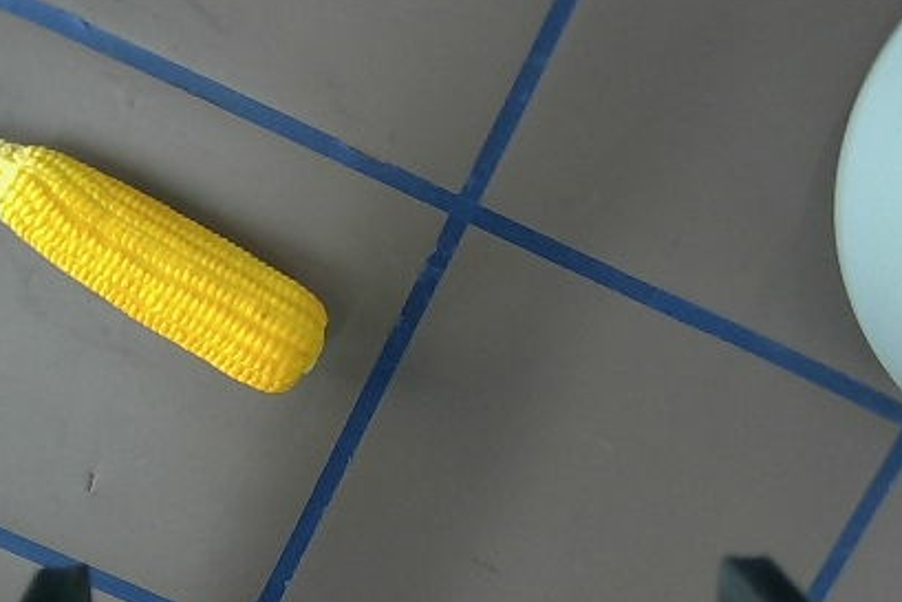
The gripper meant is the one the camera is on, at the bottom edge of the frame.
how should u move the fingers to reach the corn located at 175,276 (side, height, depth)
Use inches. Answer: I'd say 2.8 inches left, 0.2 inches up and 10.6 inches forward.
